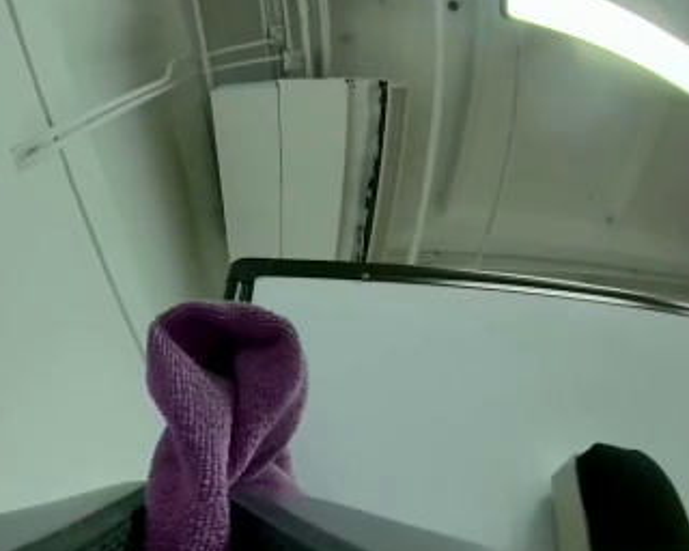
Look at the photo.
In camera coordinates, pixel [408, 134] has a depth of 1517mm.
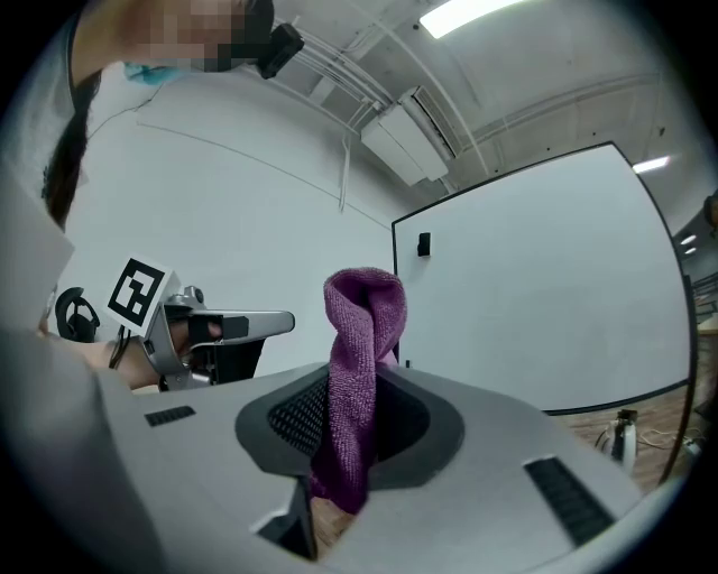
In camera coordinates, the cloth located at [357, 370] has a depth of 77mm.
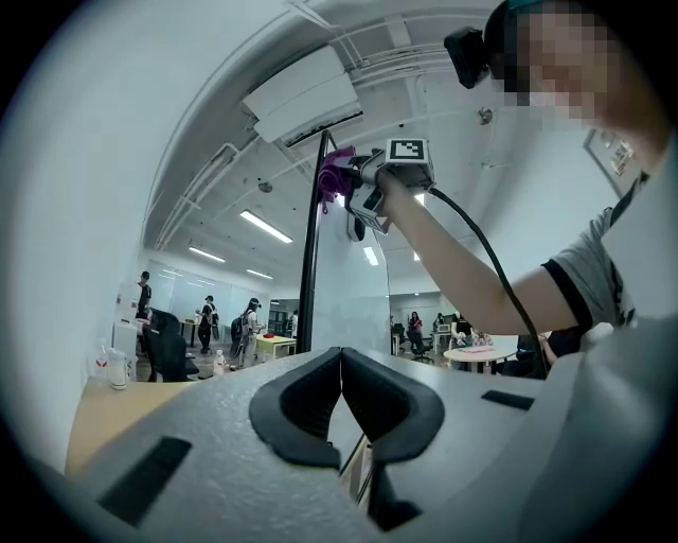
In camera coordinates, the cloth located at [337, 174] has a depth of 284mm.
